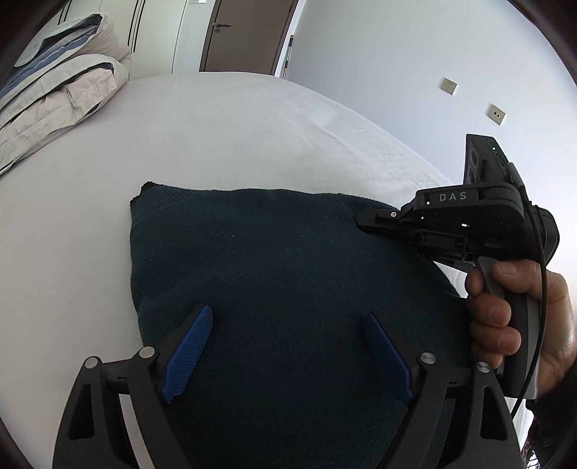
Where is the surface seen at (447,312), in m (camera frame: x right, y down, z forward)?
(0.138, 0.054, 0.154)

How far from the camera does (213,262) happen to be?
0.144 metres

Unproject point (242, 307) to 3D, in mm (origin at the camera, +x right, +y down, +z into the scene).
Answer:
(-28, 33, 127)

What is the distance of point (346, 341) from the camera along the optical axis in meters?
0.122

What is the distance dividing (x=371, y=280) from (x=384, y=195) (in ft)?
0.618

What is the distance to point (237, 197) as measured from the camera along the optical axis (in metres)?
0.192

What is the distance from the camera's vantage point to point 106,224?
0.157m

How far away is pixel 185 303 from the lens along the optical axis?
0.119 m

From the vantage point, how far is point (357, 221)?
7.91 inches

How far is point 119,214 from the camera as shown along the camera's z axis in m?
0.167

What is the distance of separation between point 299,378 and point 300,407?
0.054ft

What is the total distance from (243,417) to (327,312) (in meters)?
0.081

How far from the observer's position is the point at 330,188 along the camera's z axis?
26.8 centimetres

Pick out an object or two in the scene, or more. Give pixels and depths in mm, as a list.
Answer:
- white bed sheet (223, 118): 347 mm

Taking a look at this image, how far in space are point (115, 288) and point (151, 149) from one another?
21.0cm

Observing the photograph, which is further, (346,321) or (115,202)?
(115,202)

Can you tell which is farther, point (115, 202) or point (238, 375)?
point (115, 202)

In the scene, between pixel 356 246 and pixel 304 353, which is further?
pixel 356 246
